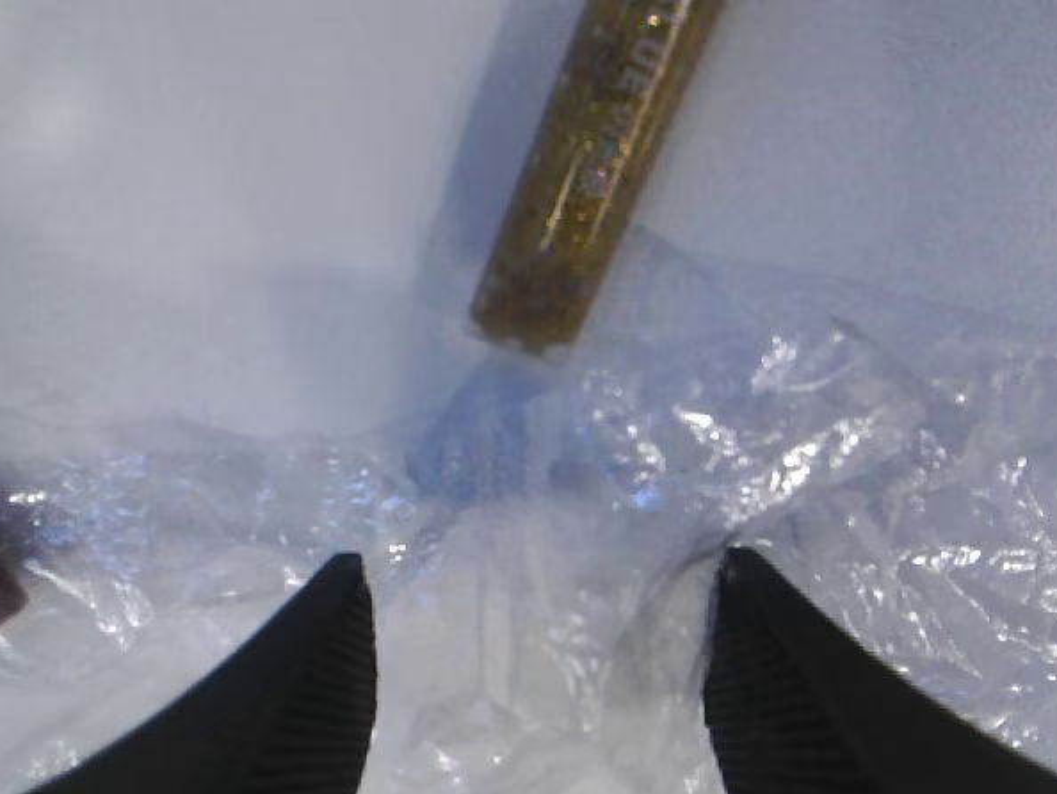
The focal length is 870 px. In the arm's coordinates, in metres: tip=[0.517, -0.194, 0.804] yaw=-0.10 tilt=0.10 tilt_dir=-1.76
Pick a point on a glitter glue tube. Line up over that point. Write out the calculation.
Glitter glue tube: pixel (597, 161)
Going straight down, the gripper lands at: (536, 522)
Error right in the picture ≈ 0.006 m
Error up in the picture ≈ 0.056 m
Picture right, in the arm's axes = (cos(yaw), sin(yaw)) = (cos(-0.10), sin(-0.10)) = (0.995, -0.100)
Picture up, in the arm's axes = (-sin(yaw), cos(yaw)) = (0.100, 0.995)
Move = error right × picture right + error up × picture up = 0.006 × (0.995, -0.100) + 0.056 × (0.100, 0.995) = (0.012, 0.055) m
New position = tip + move = (0.517, -0.194) + (0.012, 0.055) = (0.529, -0.139) m
Length of the move = √(0.012² + 0.055²) = 0.056 m
Lined up before moving (within 0.02 m)? 0.056 ≥ 0.02, so no
